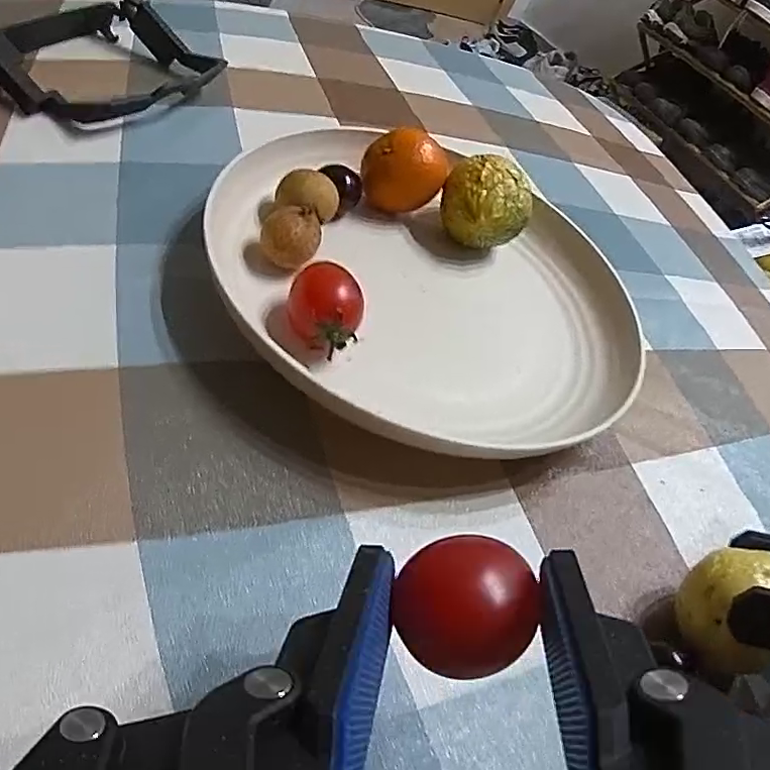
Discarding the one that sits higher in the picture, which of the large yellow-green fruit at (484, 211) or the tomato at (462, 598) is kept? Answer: The tomato.
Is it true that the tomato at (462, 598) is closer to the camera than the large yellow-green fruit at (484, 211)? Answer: Yes.
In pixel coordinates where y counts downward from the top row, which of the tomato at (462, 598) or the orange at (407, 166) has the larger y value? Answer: The tomato.
